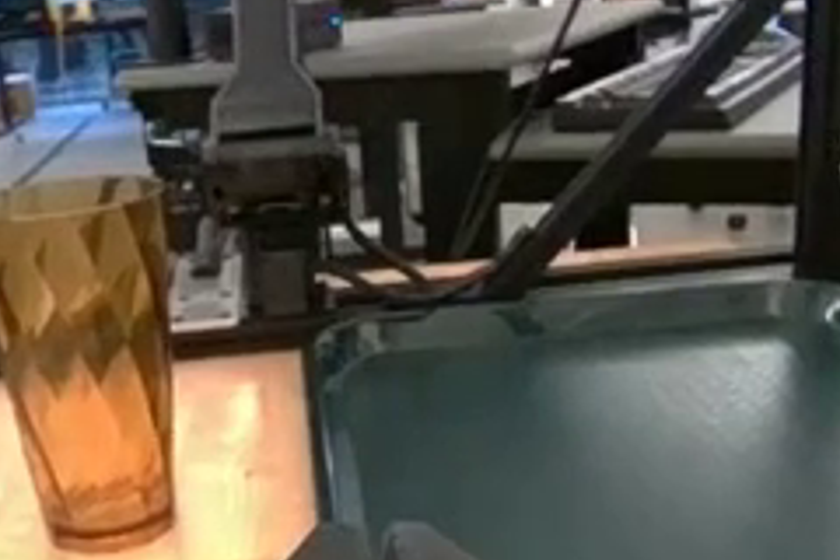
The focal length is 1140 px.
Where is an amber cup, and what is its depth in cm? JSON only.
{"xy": [68, 232], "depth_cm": 46.4}
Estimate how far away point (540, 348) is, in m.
0.700
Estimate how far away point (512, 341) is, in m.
0.712
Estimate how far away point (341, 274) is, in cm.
78.7
